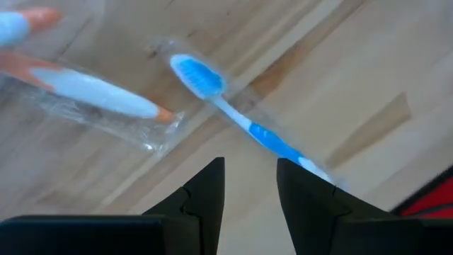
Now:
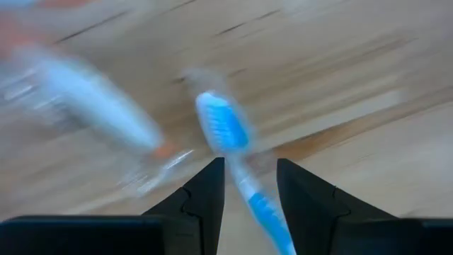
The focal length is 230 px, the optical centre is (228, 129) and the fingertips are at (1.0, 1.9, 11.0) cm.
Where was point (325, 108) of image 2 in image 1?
[275, 36]
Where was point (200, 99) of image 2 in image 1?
[174, 63]
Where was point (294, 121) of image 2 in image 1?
[256, 55]
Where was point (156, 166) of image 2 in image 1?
[163, 133]
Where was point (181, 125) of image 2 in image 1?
[168, 91]
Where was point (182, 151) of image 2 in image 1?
[178, 114]
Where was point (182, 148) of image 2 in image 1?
[177, 110]
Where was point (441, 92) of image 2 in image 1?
out of view
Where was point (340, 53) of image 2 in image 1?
out of view
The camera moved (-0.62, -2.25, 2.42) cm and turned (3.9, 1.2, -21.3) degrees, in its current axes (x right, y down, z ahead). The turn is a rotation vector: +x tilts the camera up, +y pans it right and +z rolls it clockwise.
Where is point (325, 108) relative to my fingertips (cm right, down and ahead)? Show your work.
Match in image 1: (275, 36)
Lens distortion: small
Without the rotation = (275, 36) rotated by (-3.9, -1.2, 21.3) degrees = (296, 76)
Shift in y = 76 − 108 = -32 px
Pixels from centre = 76 − 129 = -53 px
Depth = (focal length × move down − pixels from centre × move ahead) ÷ shift = (230 × (-2.25) − (-53) × 2.42) ÷ (-32) = (-517.5 − (-128.26)) ÷ (-32) = -389.24 ÷ (-32) = 12.2 cm
Right of the camera = (x − centre x) × depth ÷ focal length = (325 − 228) × 12.2 ÷ 230 = 5.1 cm
Down from the camera = (y − centre y) × depth ÷ focal length = (108 − 129) × 12.2 ÷ 230 = -1.1 cm
Offset = (right, down, depth) − fingertips = (5.1, -1.1, 12.2) − (1.0, 1.9, 11.0) = (4.1, -3.0, 1.2) cm
Between the fingers? no
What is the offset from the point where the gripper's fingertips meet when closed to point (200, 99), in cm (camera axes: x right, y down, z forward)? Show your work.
Match in image 1: (174, 63)
Lens distortion: small
Without the rotation = (174, 63) rotated by (-3.9, -1.2, 21.3) degrees = (195, 63)
Shift in y = 63 − 99 = -36 px
Pixels from centre = 63 − 129 = -66 px
Depth = (focal length × move down − pixels from centre × move ahead) ÷ shift = (230 × (-2.25) − (-66) × 2.42) ÷ (-36) = (-517.5 − (-159.72)) ÷ (-36) = -357.78 ÷ (-36) = 9.9 cm
Right of the camera = (x − centre x) × depth ÷ focal length = (200 − 228) × 9.9 ÷ 230 = -1.2 cm
Down from the camera = (y − centre y) × depth ÷ focal length = (99 − 129) × 9.9 ÷ 230 = -1.3 cm
Offset = (right, down, depth) − fingertips = (-1.2, -1.3, 9.9) − (1.0, 1.9, 11.0) = (-2.2, -3.2, -1.1) cm
Between the fingers? no
